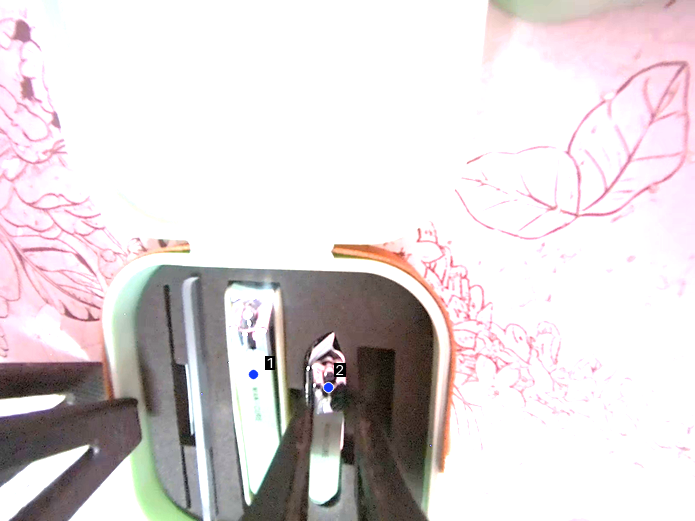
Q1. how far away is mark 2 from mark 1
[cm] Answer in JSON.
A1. {"estimate_cm": 2.4}

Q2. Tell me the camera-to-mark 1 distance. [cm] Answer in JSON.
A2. {"estimate_cm": 9.3}

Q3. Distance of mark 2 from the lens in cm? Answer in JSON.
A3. {"estimate_cm": 9.3}

